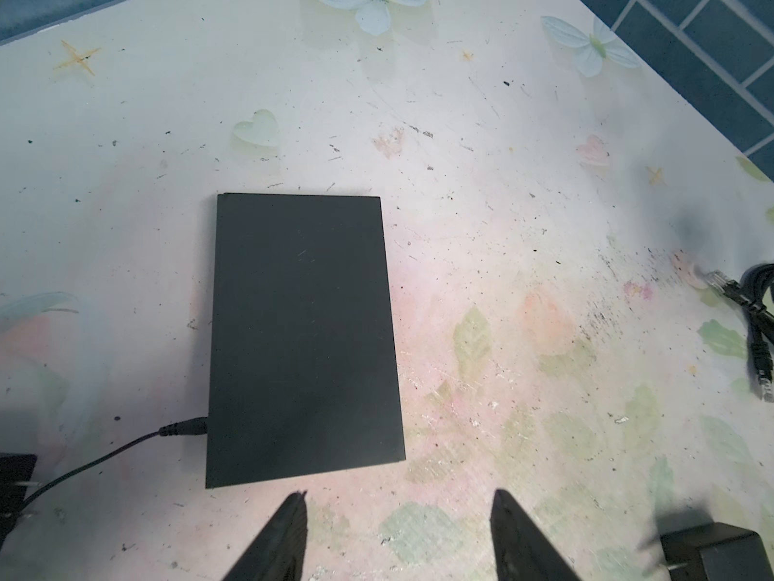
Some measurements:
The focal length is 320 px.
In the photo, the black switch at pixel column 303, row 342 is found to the left of the gripper.
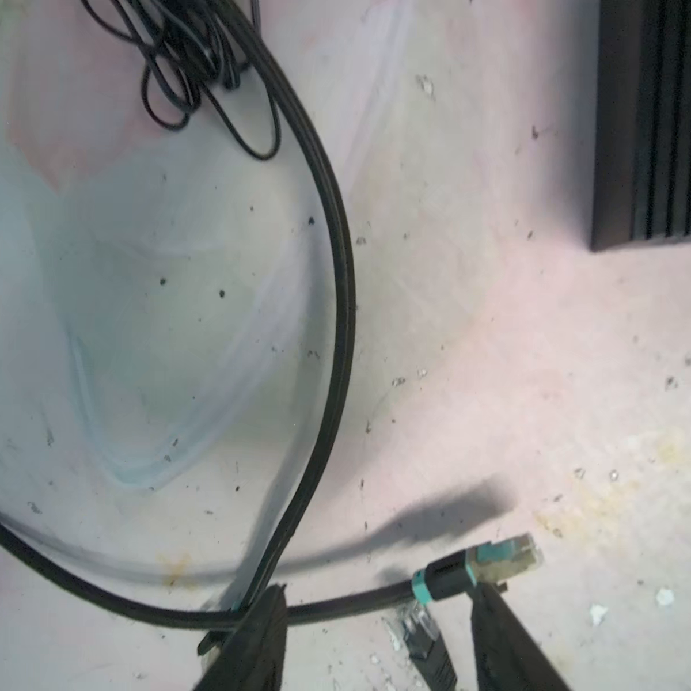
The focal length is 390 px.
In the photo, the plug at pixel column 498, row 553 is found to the right of the gripper.
